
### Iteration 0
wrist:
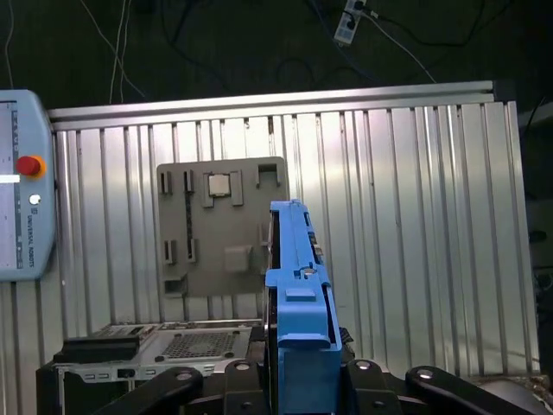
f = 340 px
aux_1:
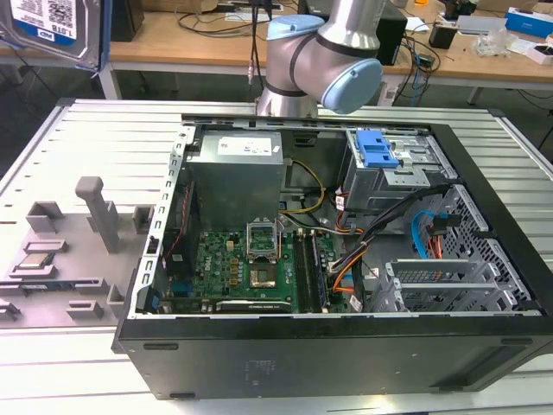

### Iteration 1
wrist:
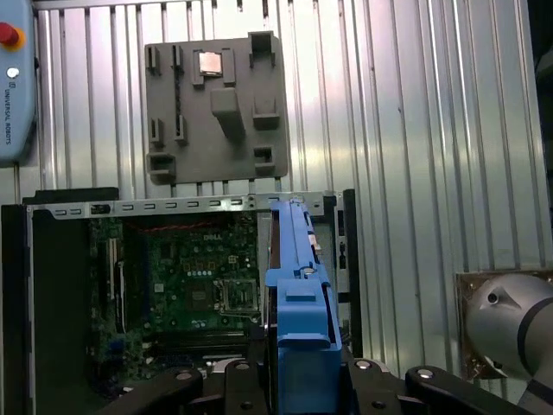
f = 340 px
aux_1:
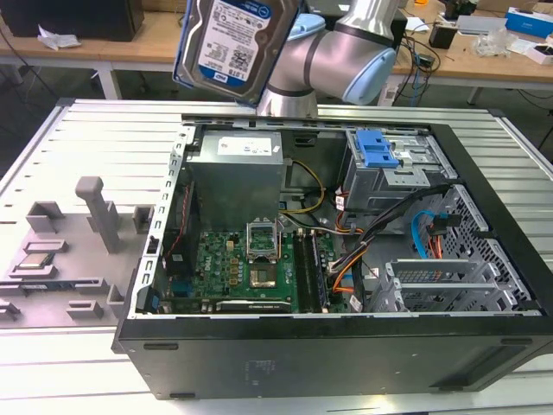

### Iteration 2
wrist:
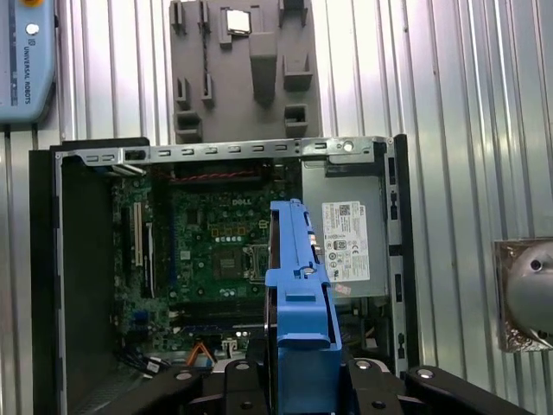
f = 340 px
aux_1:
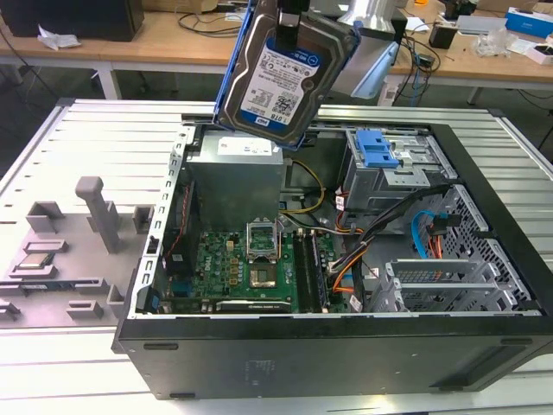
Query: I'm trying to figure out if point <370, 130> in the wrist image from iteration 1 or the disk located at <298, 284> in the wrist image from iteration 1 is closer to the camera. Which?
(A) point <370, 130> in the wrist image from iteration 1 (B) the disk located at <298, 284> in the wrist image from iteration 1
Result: B
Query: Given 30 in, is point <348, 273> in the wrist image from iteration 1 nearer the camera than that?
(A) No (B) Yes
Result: B
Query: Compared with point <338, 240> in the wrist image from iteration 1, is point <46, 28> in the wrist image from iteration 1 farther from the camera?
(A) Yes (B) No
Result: A
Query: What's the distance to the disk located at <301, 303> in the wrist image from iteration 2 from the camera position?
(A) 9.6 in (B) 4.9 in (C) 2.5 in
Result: B
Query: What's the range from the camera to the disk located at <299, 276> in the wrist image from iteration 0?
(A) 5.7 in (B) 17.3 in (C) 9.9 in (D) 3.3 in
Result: A
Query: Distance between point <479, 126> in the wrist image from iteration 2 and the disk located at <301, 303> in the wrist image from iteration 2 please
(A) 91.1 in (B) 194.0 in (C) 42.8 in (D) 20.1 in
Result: D
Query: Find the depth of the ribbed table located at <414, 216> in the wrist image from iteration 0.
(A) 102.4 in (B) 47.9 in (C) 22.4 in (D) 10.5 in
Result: C
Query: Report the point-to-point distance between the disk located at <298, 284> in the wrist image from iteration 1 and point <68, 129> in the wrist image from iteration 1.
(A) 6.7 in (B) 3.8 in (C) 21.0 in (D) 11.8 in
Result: C
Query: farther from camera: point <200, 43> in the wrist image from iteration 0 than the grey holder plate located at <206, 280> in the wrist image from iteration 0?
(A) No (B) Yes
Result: B
